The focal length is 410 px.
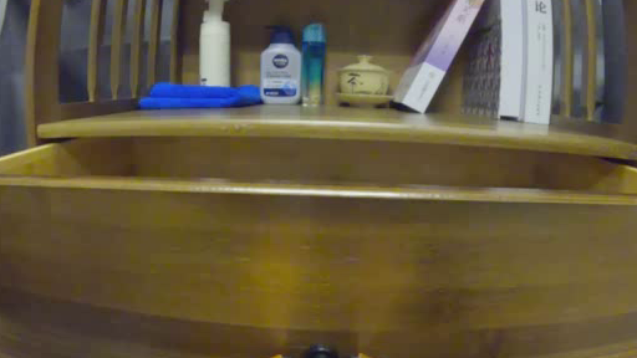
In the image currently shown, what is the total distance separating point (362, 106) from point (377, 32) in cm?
16.2

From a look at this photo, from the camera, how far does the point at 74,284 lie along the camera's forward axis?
143mm

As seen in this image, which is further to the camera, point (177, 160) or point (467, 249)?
point (177, 160)

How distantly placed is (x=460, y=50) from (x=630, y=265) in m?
0.55

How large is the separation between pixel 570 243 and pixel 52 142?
397 mm

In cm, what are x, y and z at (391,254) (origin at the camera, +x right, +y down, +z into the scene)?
(2.5, 2.9, 13.5)

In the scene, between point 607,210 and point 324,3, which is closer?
point 607,210

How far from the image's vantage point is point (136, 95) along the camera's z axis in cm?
50.5

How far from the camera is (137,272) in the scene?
140 millimetres

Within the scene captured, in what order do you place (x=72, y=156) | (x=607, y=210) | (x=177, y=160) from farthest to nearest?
(x=177, y=160), (x=72, y=156), (x=607, y=210)

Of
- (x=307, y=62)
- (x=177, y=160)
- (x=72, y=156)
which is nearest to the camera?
(x=72, y=156)

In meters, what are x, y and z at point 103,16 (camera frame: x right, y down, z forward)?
(-0.243, -0.218, 0.385)

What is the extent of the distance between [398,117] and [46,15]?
1.215 feet

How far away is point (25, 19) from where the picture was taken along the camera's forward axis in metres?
0.90

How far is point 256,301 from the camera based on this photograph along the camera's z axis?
0.462ft

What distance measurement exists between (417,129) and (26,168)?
0.30m

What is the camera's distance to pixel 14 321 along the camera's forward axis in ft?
0.49

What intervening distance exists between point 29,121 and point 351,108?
39.3 centimetres

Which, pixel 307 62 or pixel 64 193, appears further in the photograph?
pixel 307 62

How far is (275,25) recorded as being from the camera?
59.0 centimetres

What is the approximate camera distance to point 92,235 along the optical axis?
13.7cm

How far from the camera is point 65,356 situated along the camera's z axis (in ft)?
0.50

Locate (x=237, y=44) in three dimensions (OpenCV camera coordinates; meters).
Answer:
(-0.134, -0.259, 0.636)
